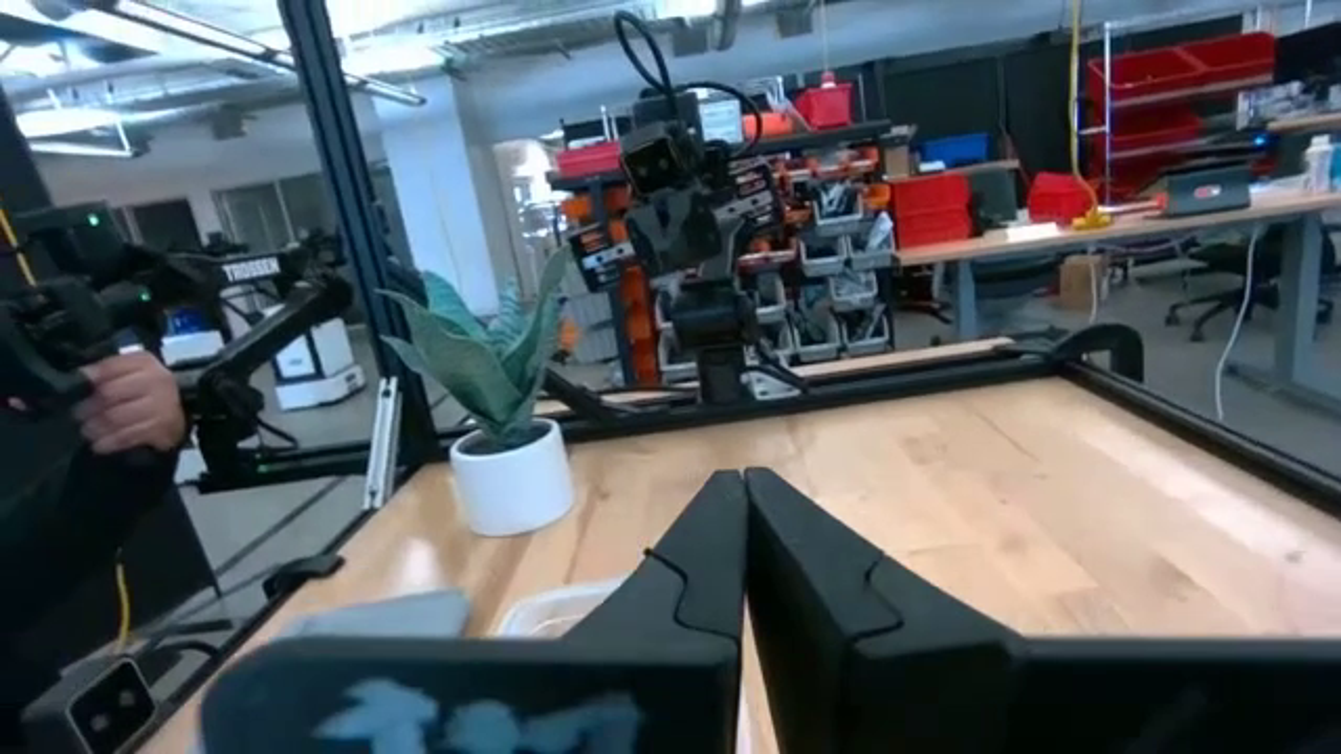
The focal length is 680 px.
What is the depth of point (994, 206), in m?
2.744
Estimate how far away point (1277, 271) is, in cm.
267.8
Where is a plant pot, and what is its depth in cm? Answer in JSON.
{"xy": [514, 482], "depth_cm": 56.3}
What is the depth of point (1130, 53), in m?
3.440
